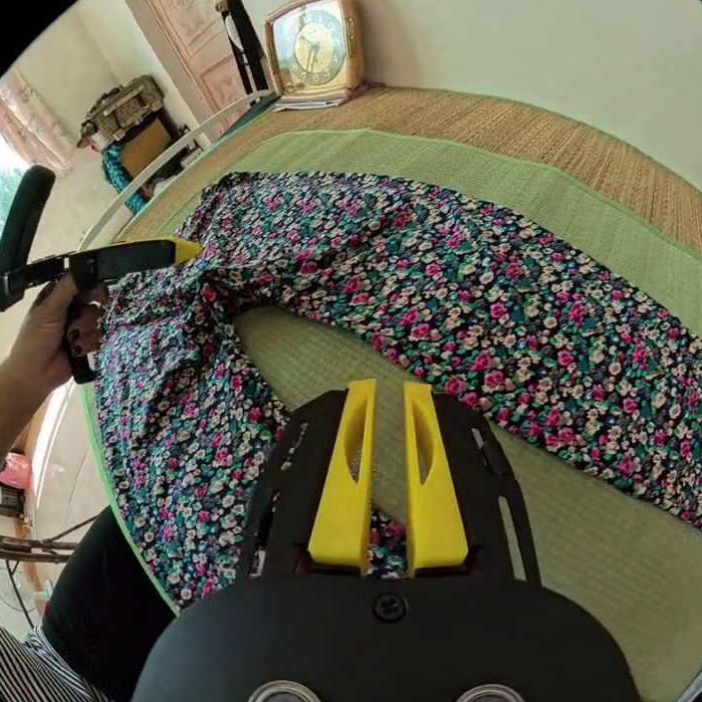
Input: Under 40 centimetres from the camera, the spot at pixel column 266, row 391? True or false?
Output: True
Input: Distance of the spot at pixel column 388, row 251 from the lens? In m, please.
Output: 0.262 metres
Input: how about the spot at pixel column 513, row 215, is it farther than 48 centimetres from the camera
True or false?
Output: False
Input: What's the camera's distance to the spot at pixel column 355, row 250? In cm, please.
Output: 27.4 centimetres
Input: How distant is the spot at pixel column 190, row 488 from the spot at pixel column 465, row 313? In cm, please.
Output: 28.4 centimetres
